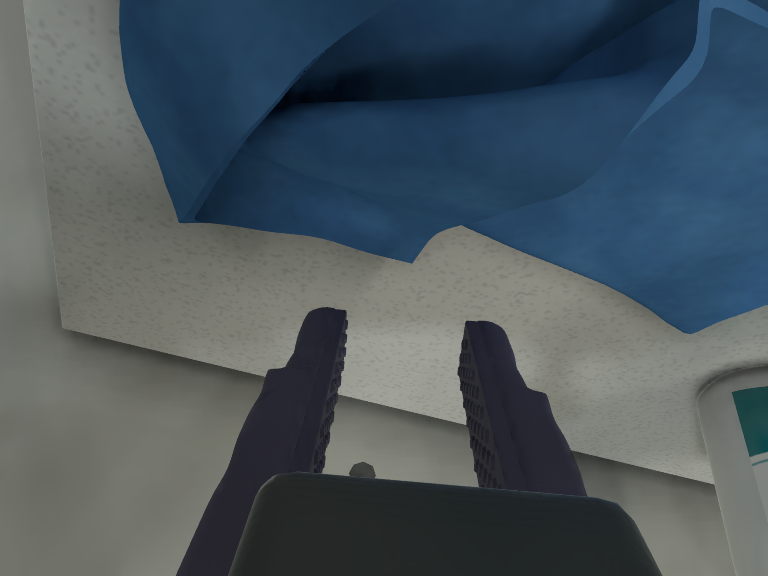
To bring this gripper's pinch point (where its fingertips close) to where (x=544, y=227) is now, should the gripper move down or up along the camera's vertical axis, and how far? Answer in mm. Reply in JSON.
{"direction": "up", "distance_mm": 34}

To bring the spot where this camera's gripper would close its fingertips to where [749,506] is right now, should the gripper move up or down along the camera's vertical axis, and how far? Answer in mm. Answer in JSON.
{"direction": "down", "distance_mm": 73}

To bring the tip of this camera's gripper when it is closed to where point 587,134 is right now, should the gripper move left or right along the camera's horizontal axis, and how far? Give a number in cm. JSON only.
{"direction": "right", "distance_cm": 3.3}

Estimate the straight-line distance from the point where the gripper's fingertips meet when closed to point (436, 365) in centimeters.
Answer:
12.4

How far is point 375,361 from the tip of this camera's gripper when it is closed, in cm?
12.5

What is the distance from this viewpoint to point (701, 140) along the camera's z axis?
0.502ft

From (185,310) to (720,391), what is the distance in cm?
24.4

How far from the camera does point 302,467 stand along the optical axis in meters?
0.099

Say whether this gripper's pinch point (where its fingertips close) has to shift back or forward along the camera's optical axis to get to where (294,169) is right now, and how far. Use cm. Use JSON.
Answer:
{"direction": "back", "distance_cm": 2.6}

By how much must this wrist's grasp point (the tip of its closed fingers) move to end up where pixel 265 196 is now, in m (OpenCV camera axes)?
(-0.043, -0.044, 0.017)

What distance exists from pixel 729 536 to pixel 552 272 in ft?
0.460

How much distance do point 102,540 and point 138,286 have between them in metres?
0.114

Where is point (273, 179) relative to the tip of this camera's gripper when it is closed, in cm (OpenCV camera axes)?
(-4.0, -4.9, 1.6)

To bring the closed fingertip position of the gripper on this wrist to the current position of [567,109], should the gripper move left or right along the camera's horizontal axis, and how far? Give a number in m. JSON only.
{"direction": "right", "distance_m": 0.030}

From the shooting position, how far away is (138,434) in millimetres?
288

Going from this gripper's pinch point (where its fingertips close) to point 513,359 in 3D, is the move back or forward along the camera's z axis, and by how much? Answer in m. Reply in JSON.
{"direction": "back", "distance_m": 0.022}

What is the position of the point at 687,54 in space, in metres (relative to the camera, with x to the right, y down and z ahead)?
(0.058, -0.045, 0.113)

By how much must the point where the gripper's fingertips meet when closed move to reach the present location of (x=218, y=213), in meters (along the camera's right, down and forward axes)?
(-0.056, -0.038, 0.010)

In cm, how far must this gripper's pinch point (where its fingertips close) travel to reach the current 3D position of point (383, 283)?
6.9

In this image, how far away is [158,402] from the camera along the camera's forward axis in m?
0.299
